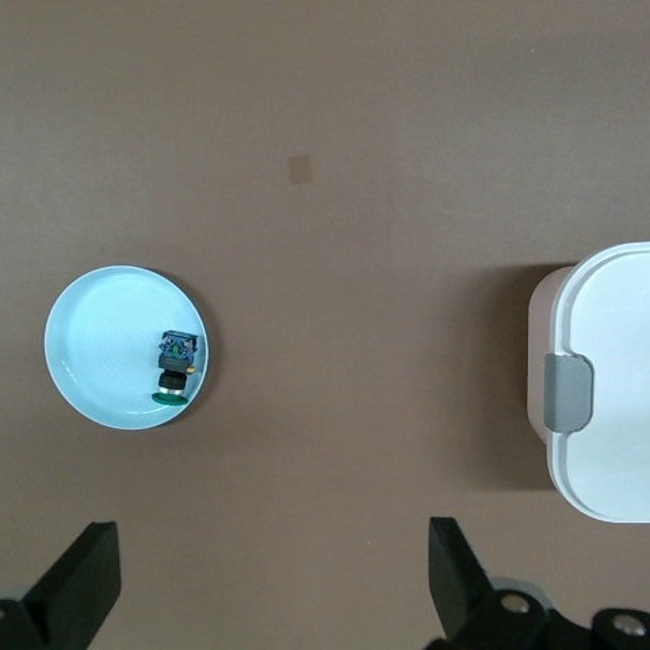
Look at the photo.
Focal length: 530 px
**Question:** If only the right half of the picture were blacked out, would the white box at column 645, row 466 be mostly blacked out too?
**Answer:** Yes

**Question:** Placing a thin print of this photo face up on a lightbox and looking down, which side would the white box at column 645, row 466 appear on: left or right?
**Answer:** Right

